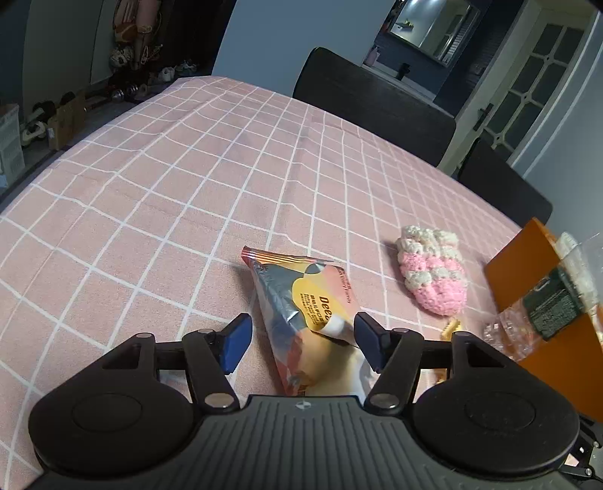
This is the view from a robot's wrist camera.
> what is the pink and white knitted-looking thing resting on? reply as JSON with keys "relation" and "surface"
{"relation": "on", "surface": "table with a checked cloth"}
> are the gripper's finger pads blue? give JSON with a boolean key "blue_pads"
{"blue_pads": true}
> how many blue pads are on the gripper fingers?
There are two blue pads.
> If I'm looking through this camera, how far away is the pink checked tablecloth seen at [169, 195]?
roughly 0.7 ft
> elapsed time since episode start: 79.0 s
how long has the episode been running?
79.0 s
